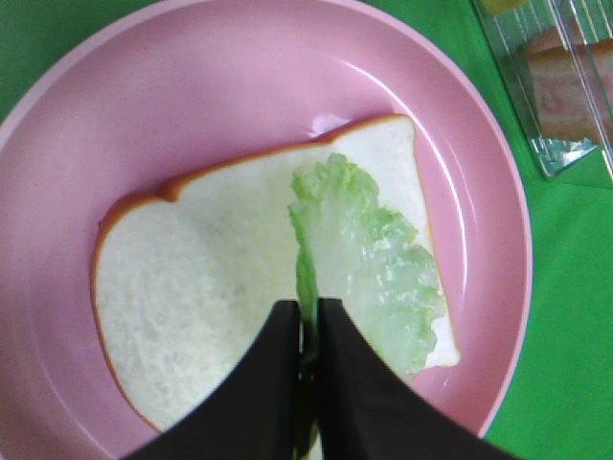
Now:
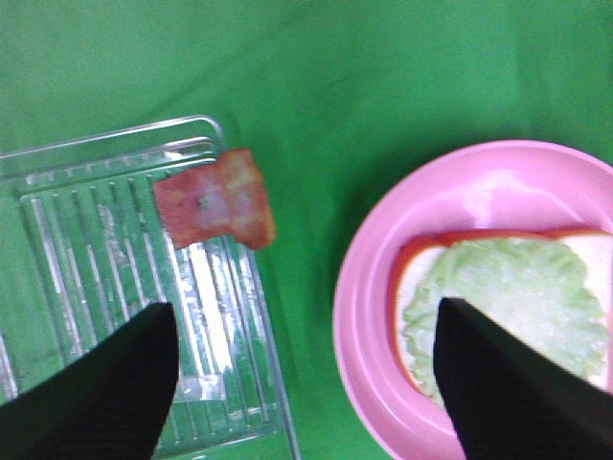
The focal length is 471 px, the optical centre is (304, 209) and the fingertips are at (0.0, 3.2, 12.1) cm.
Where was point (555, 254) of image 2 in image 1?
[337, 173]
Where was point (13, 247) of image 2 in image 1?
out of view
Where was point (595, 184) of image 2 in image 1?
[366, 48]
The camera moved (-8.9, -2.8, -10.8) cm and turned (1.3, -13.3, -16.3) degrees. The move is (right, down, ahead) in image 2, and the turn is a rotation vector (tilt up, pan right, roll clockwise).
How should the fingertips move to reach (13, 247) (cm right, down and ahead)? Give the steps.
In image 1: out of view, so can't triangulate
Depth by eye: about 27.6 cm
Right of the camera: about -16.8 cm
Down from the camera: about 2.2 cm
From the fingertips = (right, down, depth) - fingertips = (-16.8, 2.2, 27.6) - (0.0, 3.2, 12.1) = (-16.8, -1.0, 15.5) cm
Between the fingers? no
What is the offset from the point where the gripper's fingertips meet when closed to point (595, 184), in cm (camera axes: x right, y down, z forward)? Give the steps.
In image 1: (366, 48)
Lens distortion: small
Corrected for the turn = (366, 48) rotated by (-1.3, 13.3, 16.3) degrees = (526, 90)
Shift in y = 90 - 184 = -94 px
Pixels from centre = 90 - 209 = -119 px
Depth = (focal length * move down - pixels from centre * move ahead) / shift = (471 * (-2.8) - (-119) * (-10.8)) / (-94) = (-1318.8 - 1285.2) / (-94) = -2604 / (-94) = 27.7 cm
Right of the camera: about 16.8 cm
Down from the camera: about -1.4 cm
From the fingertips = (right, down, depth) - fingertips = (16.8, -1.4, 27.7) - (0.0, 3.2, 12.1) = (16.8, -4.6, 15.6) cm
Between the fingers? no
